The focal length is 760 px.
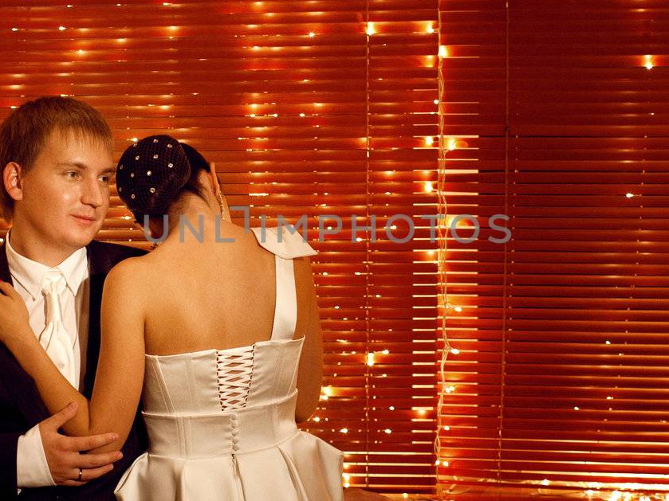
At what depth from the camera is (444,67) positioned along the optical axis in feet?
7.74

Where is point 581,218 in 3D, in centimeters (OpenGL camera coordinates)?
(76, 10, -235)

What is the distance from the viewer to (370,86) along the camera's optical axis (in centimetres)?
231

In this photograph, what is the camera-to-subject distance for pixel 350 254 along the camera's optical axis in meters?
2.35

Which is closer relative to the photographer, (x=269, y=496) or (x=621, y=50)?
(x=269, y=496)

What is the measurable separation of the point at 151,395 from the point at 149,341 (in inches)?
5.8

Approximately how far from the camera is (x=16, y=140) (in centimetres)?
187

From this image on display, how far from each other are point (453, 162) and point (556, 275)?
471 millimetres

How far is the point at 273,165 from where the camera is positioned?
7.66 feet

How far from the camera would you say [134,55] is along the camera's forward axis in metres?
2.33

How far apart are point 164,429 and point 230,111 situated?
1004mm

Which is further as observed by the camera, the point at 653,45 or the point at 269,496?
the point at 653,45

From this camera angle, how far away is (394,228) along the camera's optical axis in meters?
2.35

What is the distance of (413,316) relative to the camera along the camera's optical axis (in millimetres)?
2356

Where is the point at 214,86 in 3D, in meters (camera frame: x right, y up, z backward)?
(-0.37, 0.51, -2.33)

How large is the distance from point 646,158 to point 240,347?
1.39m

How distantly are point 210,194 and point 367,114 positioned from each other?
0.73 meters

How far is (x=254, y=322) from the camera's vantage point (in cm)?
178

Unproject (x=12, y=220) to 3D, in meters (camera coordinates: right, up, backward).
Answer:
(-0.82, 0.08, -1.92)

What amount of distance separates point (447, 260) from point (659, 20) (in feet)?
3.20

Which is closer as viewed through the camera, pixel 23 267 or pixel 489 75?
pixel 23 267
